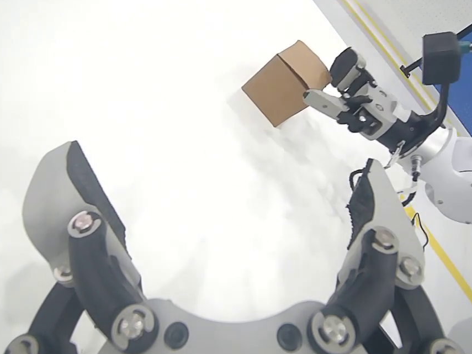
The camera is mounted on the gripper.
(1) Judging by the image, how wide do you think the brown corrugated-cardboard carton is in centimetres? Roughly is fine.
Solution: 7 centimetres.
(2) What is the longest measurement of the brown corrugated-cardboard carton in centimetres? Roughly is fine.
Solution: 11 centimetres.
